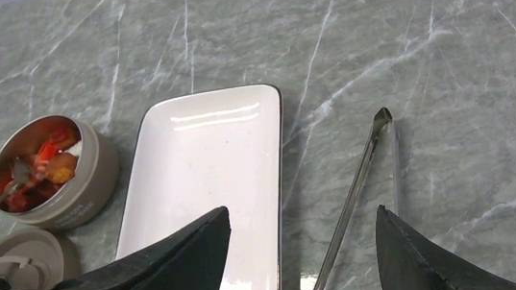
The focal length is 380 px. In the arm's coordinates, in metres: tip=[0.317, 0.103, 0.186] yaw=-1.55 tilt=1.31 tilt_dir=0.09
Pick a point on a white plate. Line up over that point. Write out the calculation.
White plate: at (208, 146)
Spot straight below the gripper: (364, 281)
Gap right in the image: about -0.149 m
Gap up in the image: about 0.135 m
Image right, in the arm's axes = (cos(yaw), sin(yaw)) = (cos(-1.55), sin(-1.55)) = (0.021, -1.000)
Image up, in the arm's axes = (-sin(yaw), cos(yaw)) = (1.000, 0.021)
Move = gap right * image right + gap up * image up = -0.149 * (0.021, -1.000) + 0.135 * (1.000, 0.021) = (0.132, 0.152) m
Goal = tip + move = (0.317, 0.103) + (0.132, 0.152) = (0.449, 0.255) m
Length of the move = sqrt(0.132^2 + 0.152^2) = 0.201 m
Already lined up (within 0.02 m)? 0.201 >= 0.02, so no
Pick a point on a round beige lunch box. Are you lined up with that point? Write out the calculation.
Round beige lunch box: at (83, 196)
Spot straight below the gripper: (364, 281)
Gap right in the image: about -0.261 m
Gap up in the image: about 0.079 m
Image right, in the arm's axes = (cos(yaw), sin(yaw)) = (cos(-1.55), sin(-1.55)) = (0.021, -1.000)
Image up, in the arm's axes = (-sin(yaw), cos(yaw)) = (1.000, 0.021)
Move = gap right * image right + gap up * image up = -0.261 * (0.021, -1.000) + 0.079 * (1.000, 0.021) = (0.074, 0.263) m
Goal = tip + move = (0.317, 0.103) + (0.074, 0.263) = (0.391, 0.366) m
Length of the move = sqrt(0.074^2 + 0.263^2) = 0.273 m
Lined up (within 0.02 m)? 0.273 >= 0.02, so no
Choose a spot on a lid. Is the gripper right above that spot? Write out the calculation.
Lid: at (38, 259)
Spot straight below the gripper: (364, 281)
Gap right in the image: about -0.324 m
Gap up in the image: about 0.026 m
Image right, in the arm's axes = (cos(yaw), sin(yaw)) = (cos(-1.55), sin(-1.55)) = (0.021, -1.000)
Image up, in the arm's axes = (-sin(yaw), cos(yaw)) = (1.000, 0.021)
Move = gap right * image right + gap up * image up = -0.324 * (0.021, -1.000) + 0.026 * (1.000, 0.021) = (0.019, 0.325) m
Goal = tip + move = (0.317, 0.103) + (0.019, 0.325) = (0.336, 0.428) m
Length of the move = sqrt(0.019^2 + 0.325^2) = 0.326 m
Lined up (within 0.02 m)? 0.326 >= 0.02, so no
